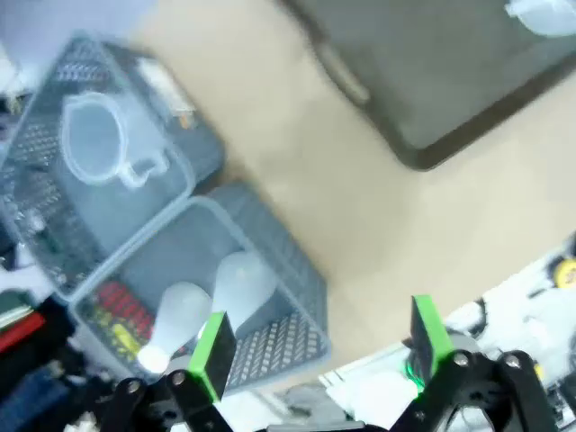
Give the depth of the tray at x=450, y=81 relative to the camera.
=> Its depth is about 32.1 centimetres.
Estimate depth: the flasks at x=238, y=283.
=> I'd say 39.2 centimetres.
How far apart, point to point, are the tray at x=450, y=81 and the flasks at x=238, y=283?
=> Roughly 34.9 centimetres.
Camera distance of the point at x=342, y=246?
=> 42.4 centimetres or so.
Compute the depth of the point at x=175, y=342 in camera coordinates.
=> Around 38.7 centimetres.
